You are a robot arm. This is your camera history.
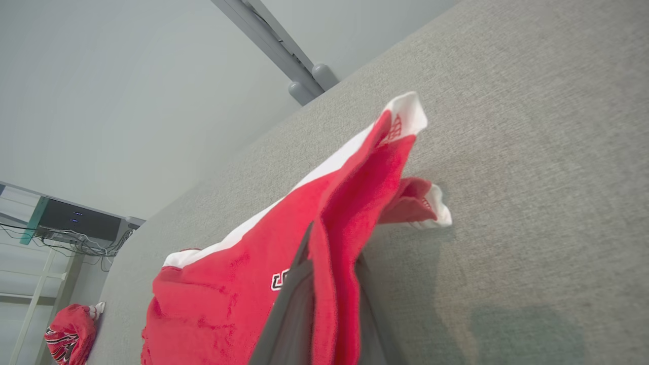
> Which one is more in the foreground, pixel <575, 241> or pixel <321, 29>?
pixel <575, 241>
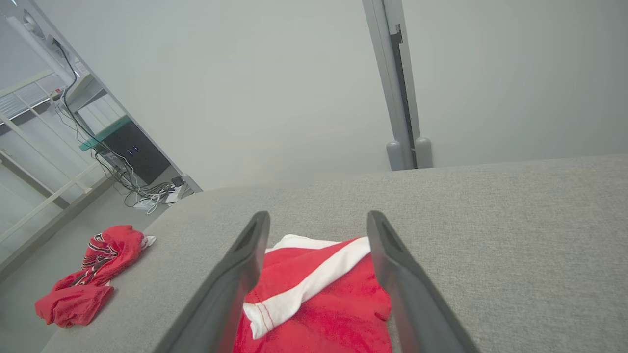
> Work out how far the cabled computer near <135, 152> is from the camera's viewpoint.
about 185.6 cm
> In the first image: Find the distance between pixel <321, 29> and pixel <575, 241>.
about 53.5 cm
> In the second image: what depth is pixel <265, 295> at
about 20.1 cm
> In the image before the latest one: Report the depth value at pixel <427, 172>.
about 16.6 cm
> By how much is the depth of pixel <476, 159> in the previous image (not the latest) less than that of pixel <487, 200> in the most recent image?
11.5 cm
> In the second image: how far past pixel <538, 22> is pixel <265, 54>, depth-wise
about 20.9 cm
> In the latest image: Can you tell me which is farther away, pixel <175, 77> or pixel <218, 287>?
pixel <175, 77>
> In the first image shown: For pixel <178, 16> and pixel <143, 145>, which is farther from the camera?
pixel <143, 145>
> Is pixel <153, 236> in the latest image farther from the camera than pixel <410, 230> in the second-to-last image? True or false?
true
